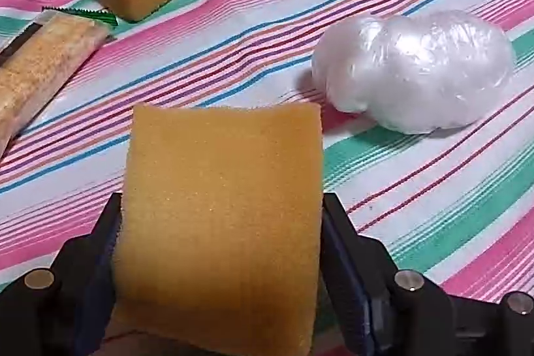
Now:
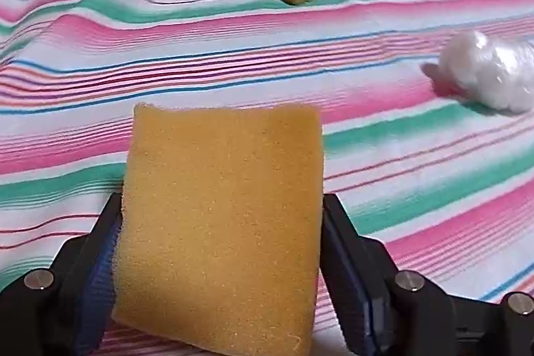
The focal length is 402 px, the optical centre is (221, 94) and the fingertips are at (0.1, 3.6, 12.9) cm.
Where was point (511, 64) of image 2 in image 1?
[426, 59]
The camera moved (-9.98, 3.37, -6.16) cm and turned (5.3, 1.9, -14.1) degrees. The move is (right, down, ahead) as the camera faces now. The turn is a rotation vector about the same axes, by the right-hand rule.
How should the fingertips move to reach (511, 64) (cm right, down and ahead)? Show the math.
Match in image 1: (426, 59)
Lens distortion: too large to triangulate
Estimated depth ≈ 18.5 cm
Right of the camera ≈ 16.5 cm
Down from the camera ≈ -1.7 cm
From the fingertips = (right, down, depth) - fingertips = (16.5, -1.7, 18.5) - (0.1, 3.6, 12.9) = (16.4, -5.3, 5.6) cm
If I closed now, would that point be between the fingertips? no
